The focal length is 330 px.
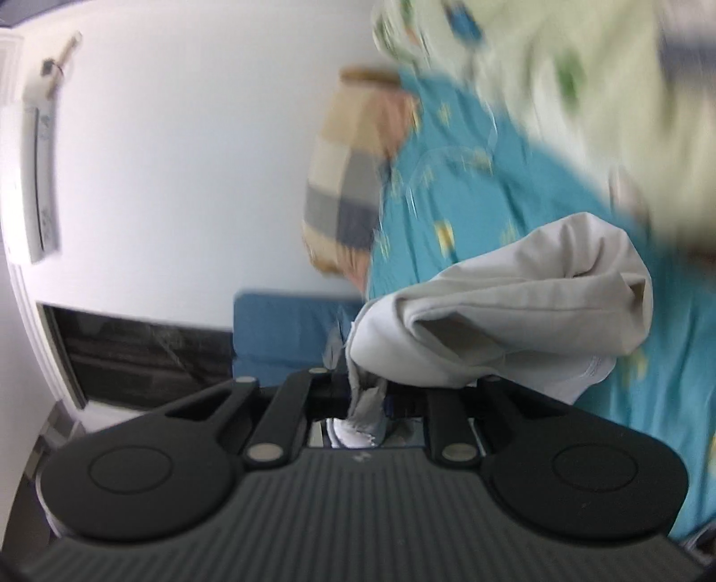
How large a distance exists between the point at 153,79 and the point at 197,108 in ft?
0.913

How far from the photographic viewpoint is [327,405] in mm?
94

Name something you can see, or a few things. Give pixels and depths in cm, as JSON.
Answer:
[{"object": "dark panel", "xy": [134, 354], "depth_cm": 176.2}, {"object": "blue sofa", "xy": [287, 331], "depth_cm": 170.2}]

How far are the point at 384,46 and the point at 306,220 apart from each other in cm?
78.5

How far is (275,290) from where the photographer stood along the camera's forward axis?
167.6 centimetres

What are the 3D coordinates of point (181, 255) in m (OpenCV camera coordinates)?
(-0.901, -0.121, 1.478)

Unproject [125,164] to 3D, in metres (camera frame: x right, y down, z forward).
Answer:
(-1.118, -0.540, 1.204)

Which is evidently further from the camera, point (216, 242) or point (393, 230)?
point (216, 242)

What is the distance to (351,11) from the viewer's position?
42.97 inches

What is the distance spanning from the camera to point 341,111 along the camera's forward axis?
3.761ft

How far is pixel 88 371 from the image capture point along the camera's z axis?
5.652ft

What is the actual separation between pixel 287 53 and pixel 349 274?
986 mm

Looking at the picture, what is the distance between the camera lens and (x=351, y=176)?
117.2cm

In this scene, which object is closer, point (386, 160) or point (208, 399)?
point (208, 399)

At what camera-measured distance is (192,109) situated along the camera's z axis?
1173mm

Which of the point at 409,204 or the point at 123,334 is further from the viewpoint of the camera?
the point at 123,334

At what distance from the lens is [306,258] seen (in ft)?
5.290

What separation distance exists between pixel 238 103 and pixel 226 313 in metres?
1.063
